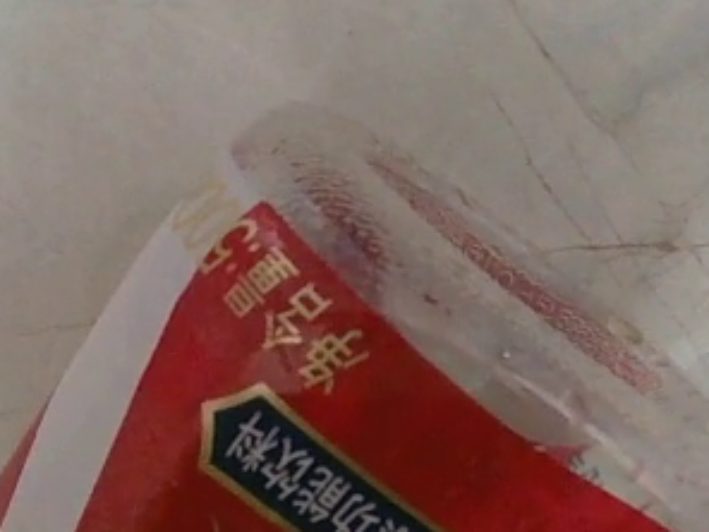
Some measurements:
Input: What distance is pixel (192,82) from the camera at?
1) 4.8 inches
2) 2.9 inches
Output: 1)
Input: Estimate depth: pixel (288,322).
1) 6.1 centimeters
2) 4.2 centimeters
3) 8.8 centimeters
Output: 1)
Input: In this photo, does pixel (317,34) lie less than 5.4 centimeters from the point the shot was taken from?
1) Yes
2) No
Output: 2)
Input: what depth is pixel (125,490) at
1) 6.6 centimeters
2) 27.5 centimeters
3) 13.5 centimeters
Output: 1)
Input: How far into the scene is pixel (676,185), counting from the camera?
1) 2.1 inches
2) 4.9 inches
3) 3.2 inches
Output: 2)
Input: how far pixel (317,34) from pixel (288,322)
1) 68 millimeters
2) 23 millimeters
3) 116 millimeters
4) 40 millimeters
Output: 1)
